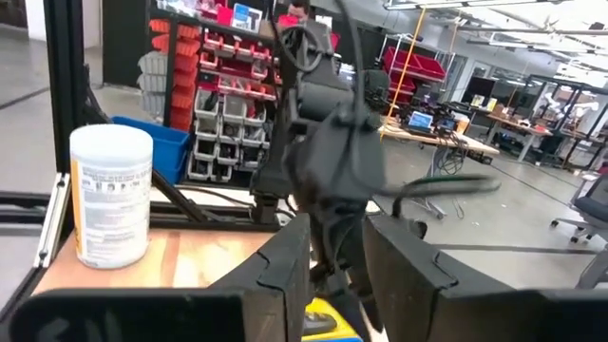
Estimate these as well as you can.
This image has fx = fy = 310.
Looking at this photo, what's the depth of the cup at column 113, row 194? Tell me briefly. The z-distance from the camera to the cup at column 113, row 194 is 0.442 m.
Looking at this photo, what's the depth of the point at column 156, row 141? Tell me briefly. The z-distance from the camera to the point at column 156, row 141 is 2.066 m.
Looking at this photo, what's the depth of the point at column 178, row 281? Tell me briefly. The z-distance from the camera to the point at column 178, row 281 is 0.507 m.
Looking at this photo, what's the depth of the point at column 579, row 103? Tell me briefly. The z-distance from the camera to the point at column 579, row 103 is 5.214 m.
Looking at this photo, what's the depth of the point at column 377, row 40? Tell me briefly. The z-distance from the camera to the point at column 377, row 40 is 4.967 m.
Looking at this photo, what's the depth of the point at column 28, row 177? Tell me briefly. The z-distance from the camera to the point at column 28, row 177 is 2.105 m.
